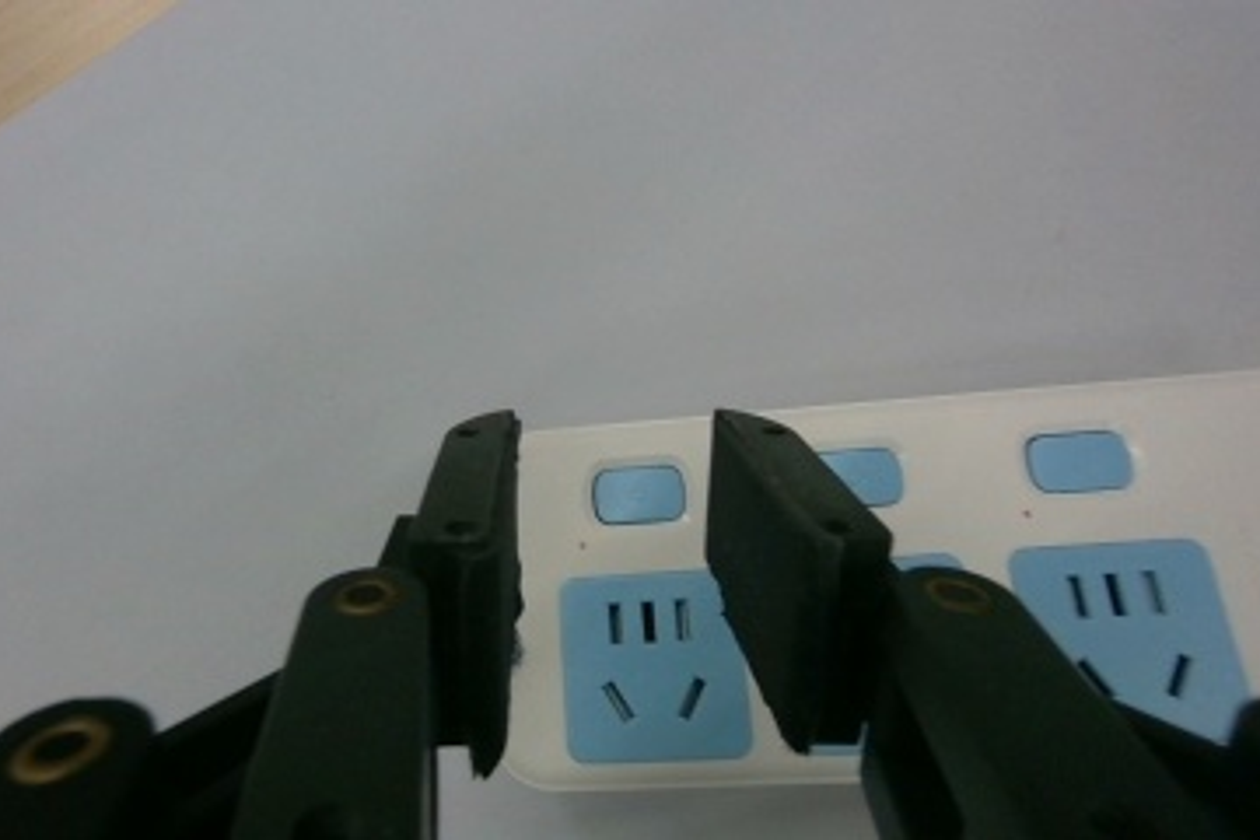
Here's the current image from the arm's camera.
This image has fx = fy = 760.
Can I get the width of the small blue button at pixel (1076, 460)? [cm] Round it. 1
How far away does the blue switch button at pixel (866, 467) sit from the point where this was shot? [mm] 150
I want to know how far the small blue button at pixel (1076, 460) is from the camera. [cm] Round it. 15
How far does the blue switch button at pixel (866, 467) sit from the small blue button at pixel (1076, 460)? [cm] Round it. 4
